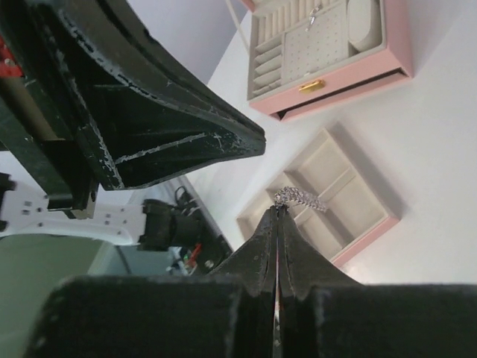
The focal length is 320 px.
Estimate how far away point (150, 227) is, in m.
0.532
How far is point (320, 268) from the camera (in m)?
0.081
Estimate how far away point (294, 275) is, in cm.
7.5
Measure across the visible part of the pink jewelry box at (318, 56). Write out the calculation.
Actual size ≈ 24.5 cm
Opposite edges: (250, 61), (410, 51)
Size in pixels = sqrt((410 - 250)^2 + (61 - 51)^2) = 160 px
